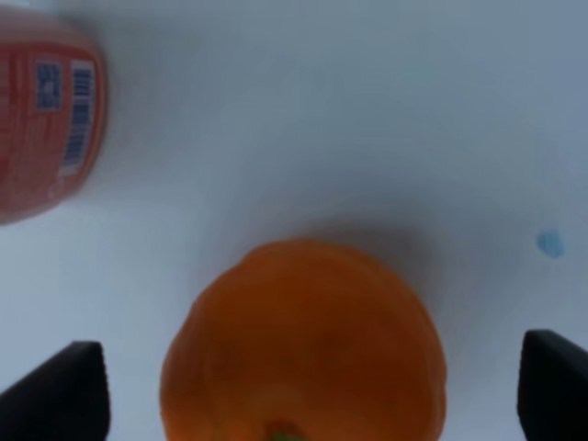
Judging by the camera image, is 'the gripper is not to the right of the slim pink bottle @ (46,110)' true or false?

false

If this image were mirrored top-to-bottom, would the orange @ (303,340) then be to the right or left of the slim pink bottle @ (46,110)?

right

